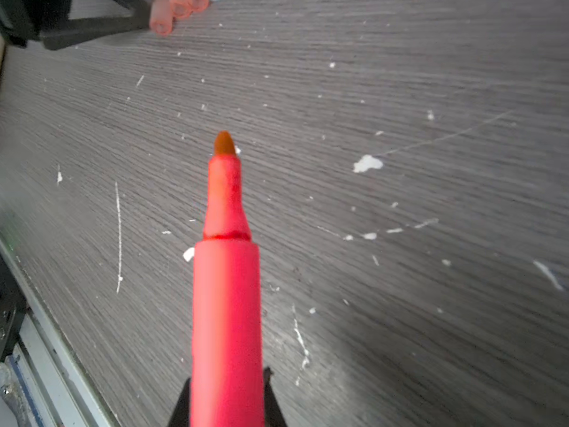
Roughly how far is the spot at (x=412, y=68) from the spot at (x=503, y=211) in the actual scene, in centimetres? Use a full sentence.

The spot at (x=412, y=68) and the spot at (x=503, y=211) sit about 6.1cm from each other.

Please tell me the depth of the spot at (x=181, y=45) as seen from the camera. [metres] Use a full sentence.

From where the picture was taken, the spot at (x=181, y=45) is about 0.209m away.

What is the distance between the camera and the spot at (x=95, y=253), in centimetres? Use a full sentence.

From the viewpoint of this photo, the spot at (x=95, y=253) is 22.5cm away.

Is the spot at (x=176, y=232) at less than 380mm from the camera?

yes

